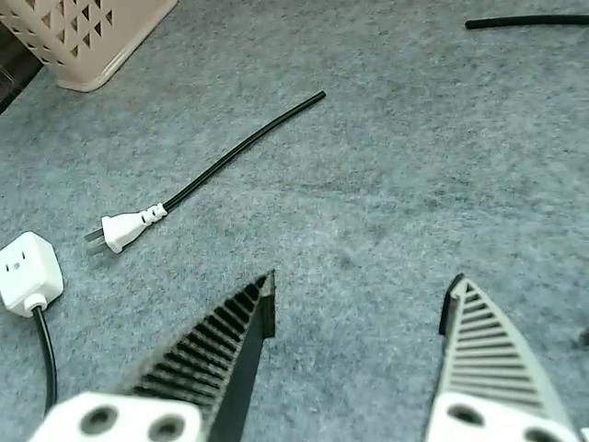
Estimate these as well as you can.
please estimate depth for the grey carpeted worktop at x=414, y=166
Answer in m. About 0.223 m from the camera.
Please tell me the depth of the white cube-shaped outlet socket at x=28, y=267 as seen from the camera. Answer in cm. Depth: 23.7 cm.
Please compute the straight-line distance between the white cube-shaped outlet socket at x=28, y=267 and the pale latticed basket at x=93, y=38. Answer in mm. Best guess: 204 mm.
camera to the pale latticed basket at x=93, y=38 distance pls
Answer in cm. Depth: 34.3 cm.
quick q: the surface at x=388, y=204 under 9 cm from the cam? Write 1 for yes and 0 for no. 0
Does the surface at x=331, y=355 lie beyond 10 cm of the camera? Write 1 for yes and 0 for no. 1
